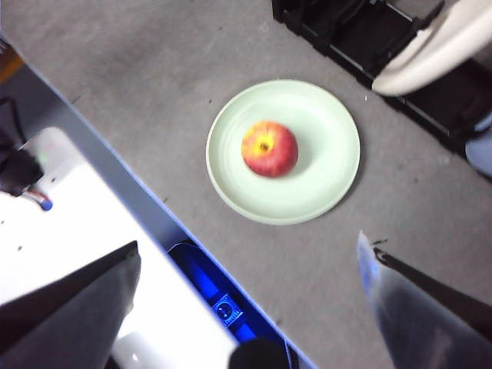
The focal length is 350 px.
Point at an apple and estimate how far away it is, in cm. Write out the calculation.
Position in the image: (269, 147)
Endpoints: (242, 143), (297, 154)
Size in the image = √((297 − 242)² + (154 − 143)²) = 56 px
Real size ≈ 6.8 cm
Distance = focal length × real size / size in the image = 350 × 6.8 / 56 = 42.5 cm
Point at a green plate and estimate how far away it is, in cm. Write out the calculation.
Position in the image: (296, 197)
Endpoints: (206, 152), (359, 152)
Size in the image = 359 − 206 = 153 px
Real size ≈ 19.8 cm
Distance = focal length × real size / size in the image = 350 × 19.8 / 153 = 45.3 cm
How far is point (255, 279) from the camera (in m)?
0.435
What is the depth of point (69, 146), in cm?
51.4
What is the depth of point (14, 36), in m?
0.580
